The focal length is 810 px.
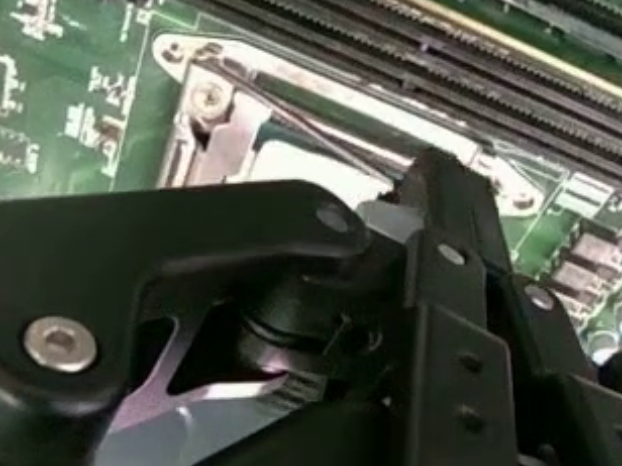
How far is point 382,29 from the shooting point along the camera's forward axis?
178 mm

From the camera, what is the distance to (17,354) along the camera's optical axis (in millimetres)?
71

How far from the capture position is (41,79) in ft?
0.685

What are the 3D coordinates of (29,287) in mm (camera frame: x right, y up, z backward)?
(-27, -5, -79)

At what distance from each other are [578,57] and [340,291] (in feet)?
0.239

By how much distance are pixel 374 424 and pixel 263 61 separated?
4.87 inches

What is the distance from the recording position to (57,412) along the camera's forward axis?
6.9 cm

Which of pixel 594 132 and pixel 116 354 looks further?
pixel 594 132

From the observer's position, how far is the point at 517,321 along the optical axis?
0.371 feet

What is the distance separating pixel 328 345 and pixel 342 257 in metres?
0.013

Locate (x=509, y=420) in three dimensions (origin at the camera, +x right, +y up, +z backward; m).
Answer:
(0.021, -0.020, -0.083)

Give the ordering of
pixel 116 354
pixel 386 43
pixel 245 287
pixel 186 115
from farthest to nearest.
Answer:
pixel 186 115, pixel 386 43, pixel 245 287, pixel 116 354

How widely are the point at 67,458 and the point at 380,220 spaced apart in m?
0.067

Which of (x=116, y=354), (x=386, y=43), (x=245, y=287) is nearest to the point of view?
(x=116, y=354)

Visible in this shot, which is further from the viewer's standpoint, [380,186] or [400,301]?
[380,186]

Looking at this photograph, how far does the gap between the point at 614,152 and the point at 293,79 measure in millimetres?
79

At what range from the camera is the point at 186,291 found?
0.094 metres

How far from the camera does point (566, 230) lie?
20.5 centimetres

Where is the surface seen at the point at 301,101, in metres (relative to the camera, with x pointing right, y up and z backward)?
(-0.002, 0.032, -0.195)

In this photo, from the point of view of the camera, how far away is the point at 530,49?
5.64 inches

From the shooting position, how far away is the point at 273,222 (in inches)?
4.15

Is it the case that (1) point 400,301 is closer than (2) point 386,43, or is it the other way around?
(1) point 400,301

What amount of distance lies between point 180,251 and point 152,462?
0.571ft
